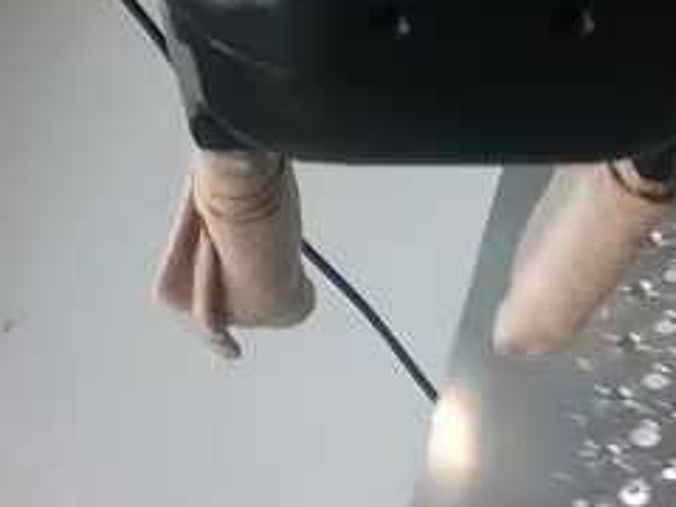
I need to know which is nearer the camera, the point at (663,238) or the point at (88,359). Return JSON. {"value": "point at (663,238)"}
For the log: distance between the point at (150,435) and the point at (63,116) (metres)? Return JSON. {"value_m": 0.594}
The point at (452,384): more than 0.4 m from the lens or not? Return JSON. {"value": false}
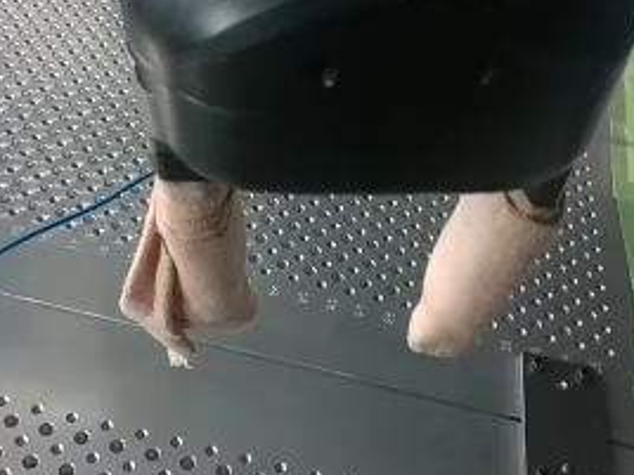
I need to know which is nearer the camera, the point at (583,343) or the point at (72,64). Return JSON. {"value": "point at (583,343)"}
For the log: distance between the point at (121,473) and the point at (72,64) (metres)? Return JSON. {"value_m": 0.385}
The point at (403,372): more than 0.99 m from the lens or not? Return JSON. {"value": false}
